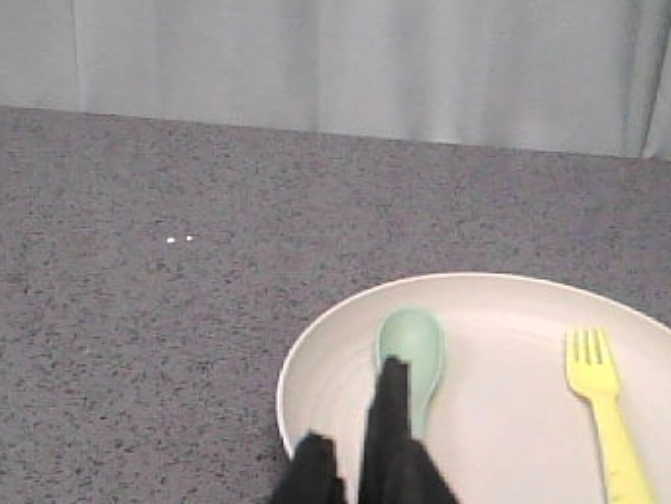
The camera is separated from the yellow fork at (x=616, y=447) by 45.1 centimetres.
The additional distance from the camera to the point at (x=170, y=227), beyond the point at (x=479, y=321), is 9.3 centimetres.
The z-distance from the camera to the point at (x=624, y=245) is 64.3 centimetres.
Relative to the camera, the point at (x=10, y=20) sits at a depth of 73.8 centimetres.
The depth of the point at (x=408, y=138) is 77.0 centimetres.
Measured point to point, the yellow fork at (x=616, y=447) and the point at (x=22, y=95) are 53.6 centimetres apart.
